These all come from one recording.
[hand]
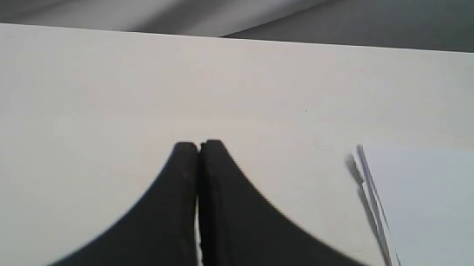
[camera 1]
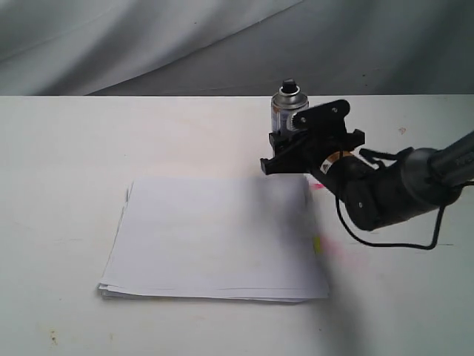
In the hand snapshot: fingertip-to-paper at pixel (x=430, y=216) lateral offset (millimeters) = right: 184
